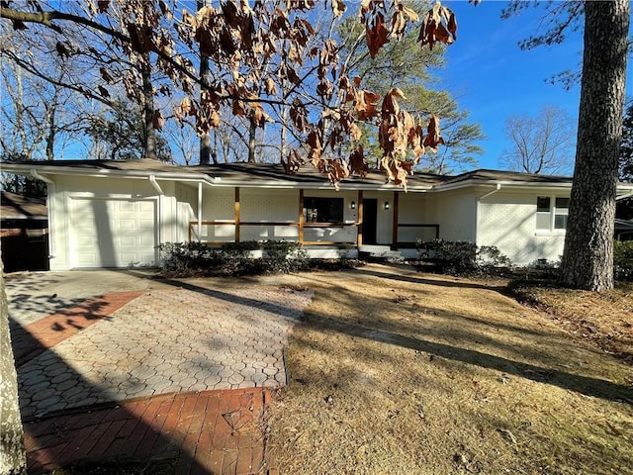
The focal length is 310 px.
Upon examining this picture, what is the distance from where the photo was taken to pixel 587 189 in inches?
251

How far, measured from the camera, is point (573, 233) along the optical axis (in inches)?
258

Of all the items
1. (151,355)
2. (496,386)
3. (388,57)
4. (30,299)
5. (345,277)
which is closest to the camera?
(496,386)

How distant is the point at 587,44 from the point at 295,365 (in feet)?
28.0

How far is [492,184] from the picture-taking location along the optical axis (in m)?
9.57

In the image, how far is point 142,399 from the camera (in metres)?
2.76

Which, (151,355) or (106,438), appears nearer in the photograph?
(106,438)

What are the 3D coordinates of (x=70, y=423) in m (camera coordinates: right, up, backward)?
(-1.96, -1.48, -2.44)

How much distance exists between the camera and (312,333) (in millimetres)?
4391

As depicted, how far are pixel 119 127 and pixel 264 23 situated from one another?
66.4 feet

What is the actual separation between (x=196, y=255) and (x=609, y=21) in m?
11.0

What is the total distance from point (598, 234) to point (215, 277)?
8.81m

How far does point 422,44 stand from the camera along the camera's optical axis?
6.88 feet

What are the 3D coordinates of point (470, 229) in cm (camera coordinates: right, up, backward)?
(532, 29, -1060)

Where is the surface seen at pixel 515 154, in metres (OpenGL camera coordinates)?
(19.31, 8.00, -29.69)

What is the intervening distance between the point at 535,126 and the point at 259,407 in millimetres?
35499

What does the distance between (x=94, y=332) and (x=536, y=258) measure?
1260 centimetres

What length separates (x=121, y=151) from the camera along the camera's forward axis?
68.2 feet

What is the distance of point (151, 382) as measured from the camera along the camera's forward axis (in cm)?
304

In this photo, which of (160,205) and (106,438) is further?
(160,205)

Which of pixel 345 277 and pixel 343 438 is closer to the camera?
pixel 343 438

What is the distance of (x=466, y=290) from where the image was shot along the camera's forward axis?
7121mm

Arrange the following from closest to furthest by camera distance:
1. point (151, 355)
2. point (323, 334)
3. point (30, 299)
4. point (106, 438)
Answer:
1. point (106, 438)
2. point (151, 355)
3. point (323, 334)
4. point (30, 299)
